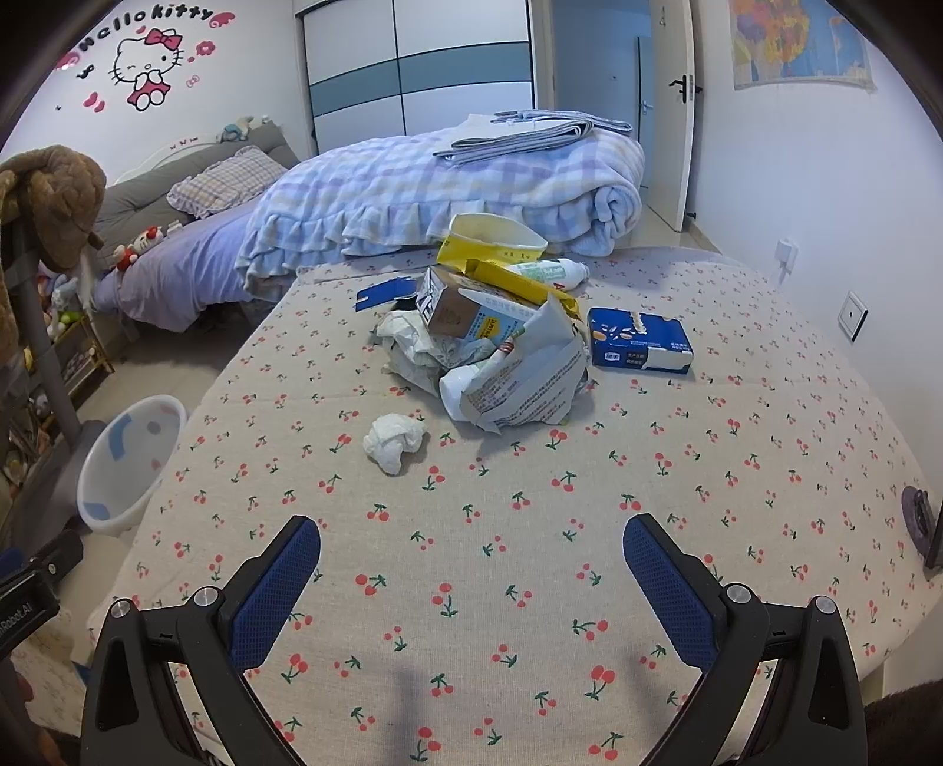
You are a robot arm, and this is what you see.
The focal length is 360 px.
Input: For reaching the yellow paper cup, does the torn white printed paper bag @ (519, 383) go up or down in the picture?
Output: up
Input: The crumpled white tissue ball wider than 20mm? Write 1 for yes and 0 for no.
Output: 1
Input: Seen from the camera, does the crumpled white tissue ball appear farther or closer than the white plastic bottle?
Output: closer
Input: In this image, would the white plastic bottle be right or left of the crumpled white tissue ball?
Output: right
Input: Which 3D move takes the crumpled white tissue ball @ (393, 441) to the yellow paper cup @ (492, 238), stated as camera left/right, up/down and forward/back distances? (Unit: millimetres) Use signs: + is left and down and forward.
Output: -72, -228, 175
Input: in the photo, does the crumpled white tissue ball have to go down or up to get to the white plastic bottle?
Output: up
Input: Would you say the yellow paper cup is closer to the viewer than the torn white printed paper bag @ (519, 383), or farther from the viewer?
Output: farther
